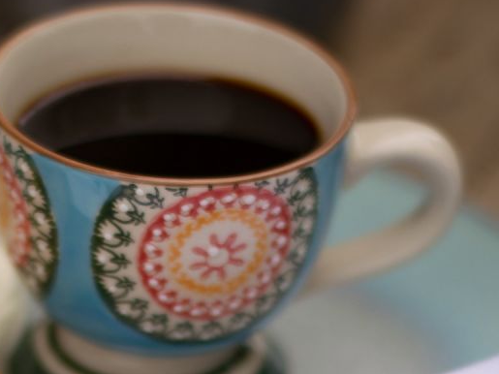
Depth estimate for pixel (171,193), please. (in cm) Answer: 34.6 centimetres
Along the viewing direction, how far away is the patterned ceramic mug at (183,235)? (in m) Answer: 0.354 metres
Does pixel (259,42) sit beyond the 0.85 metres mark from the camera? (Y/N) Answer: N
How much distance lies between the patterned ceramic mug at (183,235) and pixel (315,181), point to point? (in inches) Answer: 1.3 inches
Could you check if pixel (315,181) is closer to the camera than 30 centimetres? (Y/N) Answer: N
